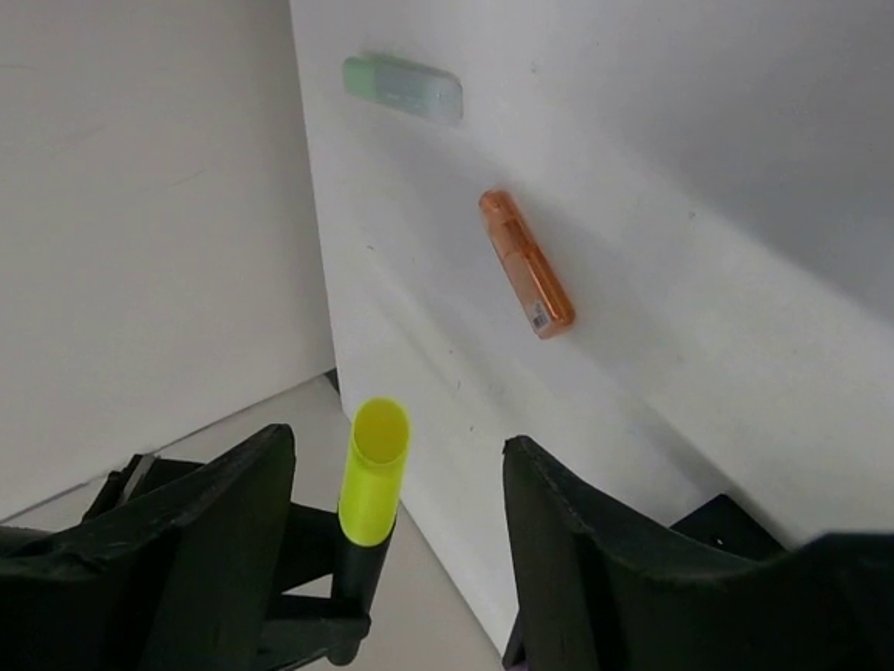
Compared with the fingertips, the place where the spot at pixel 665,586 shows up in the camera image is lower.
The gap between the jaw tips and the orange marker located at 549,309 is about 17.8 cm.
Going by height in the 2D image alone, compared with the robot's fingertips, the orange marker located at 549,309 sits higher.
